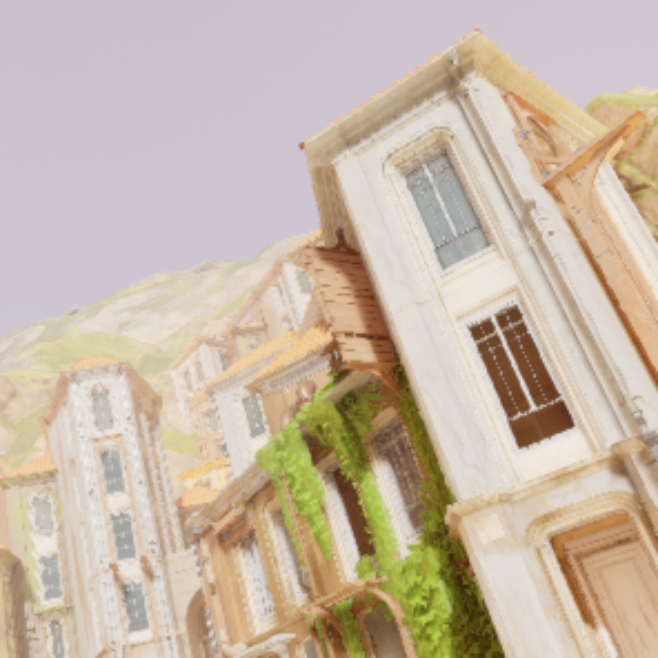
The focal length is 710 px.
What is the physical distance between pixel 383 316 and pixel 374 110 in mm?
4509

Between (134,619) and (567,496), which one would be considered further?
(134,619)

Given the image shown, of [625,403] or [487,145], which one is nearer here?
[625,403]

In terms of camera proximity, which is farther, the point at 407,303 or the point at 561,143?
the point at 561,143

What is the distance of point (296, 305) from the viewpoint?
6448cm

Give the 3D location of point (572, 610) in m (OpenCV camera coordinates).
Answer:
(3.79, 4.48, 11.23)

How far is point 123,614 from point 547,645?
96.6 feet

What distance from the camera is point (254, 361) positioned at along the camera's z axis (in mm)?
40095

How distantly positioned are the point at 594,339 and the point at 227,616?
15260 mm

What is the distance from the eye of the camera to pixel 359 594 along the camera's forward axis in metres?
16.9

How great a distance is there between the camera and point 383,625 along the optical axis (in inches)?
646

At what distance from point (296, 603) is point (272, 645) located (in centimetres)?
134

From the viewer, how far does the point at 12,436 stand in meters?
62.2

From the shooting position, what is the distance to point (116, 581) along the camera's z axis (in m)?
35.0

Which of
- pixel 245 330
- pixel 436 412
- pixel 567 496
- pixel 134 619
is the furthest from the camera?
pixel 245 330

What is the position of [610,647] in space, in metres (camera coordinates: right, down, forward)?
(4.97, 5.75, 12.72)

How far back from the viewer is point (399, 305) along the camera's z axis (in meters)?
13.9

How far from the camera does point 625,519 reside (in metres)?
13.4

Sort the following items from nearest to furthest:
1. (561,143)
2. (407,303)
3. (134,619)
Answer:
1. (407,303)
2. (561,143)
3. (134,619)

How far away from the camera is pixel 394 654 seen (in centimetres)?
1616

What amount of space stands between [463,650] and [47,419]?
1447 inches

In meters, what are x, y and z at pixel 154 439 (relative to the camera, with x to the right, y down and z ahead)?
(-11.43, 7.26, 44.72)

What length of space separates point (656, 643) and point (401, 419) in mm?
6622
